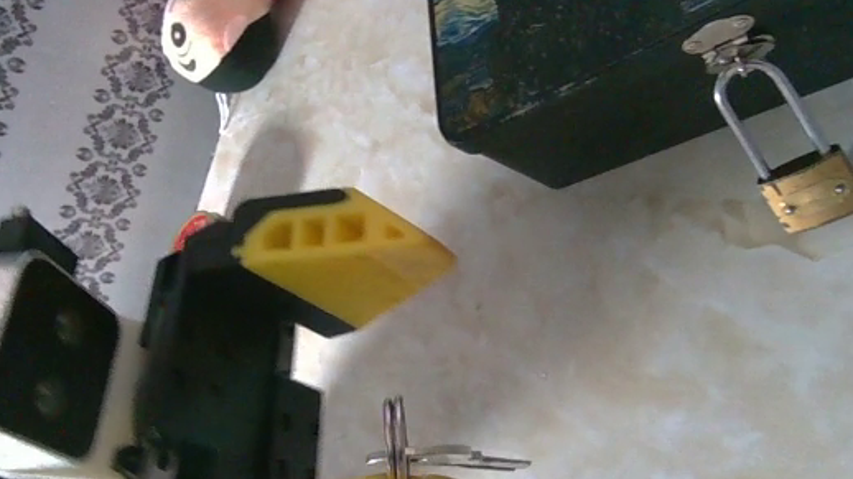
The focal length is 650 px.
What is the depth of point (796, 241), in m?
0.262
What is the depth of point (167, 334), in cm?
19.4
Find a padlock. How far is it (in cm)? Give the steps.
Position in the image: (811, 191)
Opposite edges: (737, 59), (831, 222)
Size in the image = sqrt((831 - 737)^2 + (222 - 59)^2) = 188 px
Real size ≈ 7.3 cm
Depth = focal length * real size / size in the image = 650 * 7.3 / 188 = 25.2 cm
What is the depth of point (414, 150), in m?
0.437
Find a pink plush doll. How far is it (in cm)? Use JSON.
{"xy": [218, 30], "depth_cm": 53.4}
